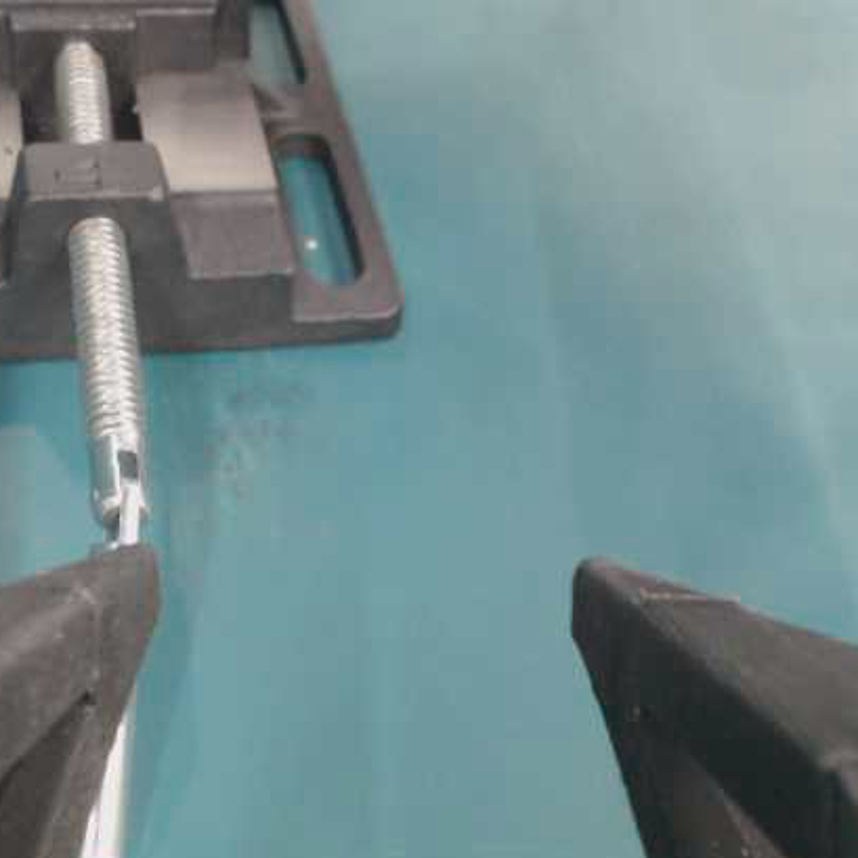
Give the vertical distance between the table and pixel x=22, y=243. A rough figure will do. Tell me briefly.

Its height is 4 cm.

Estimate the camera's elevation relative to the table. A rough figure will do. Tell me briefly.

It's 27 cm up.

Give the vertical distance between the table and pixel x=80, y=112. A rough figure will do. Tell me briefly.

It's 4 cm up.

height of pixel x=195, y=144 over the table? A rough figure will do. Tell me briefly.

It's 3 cm up.

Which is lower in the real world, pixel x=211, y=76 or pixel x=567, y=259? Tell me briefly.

It's pixel x=567, y=259.

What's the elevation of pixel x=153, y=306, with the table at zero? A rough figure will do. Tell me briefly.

It's 2 cm up.

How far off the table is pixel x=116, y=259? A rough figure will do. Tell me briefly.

Its height is 4 cm.

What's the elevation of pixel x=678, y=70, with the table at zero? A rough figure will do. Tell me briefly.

It's 0 cm up.

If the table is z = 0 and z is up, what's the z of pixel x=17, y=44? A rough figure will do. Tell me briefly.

It's 4 cm up.

